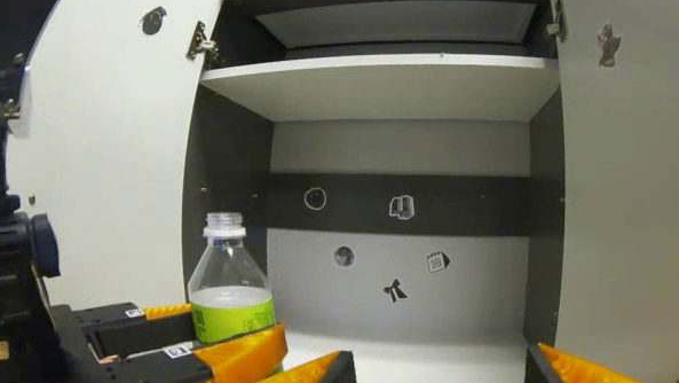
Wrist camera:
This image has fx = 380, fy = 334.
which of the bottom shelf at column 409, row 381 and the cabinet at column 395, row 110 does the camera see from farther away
The cabinet, it's more distant.
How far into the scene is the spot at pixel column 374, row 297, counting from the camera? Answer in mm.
It's roughly 622 millimeters from the lens.
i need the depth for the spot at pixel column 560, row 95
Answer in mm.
Its depth is about 377 millimeters.
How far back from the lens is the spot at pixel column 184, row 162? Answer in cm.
Roughly 46.3 centimeters from the viewpoint.
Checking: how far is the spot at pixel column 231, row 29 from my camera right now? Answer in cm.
About 51.5 centimeters.
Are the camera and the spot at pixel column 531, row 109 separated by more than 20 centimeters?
yep
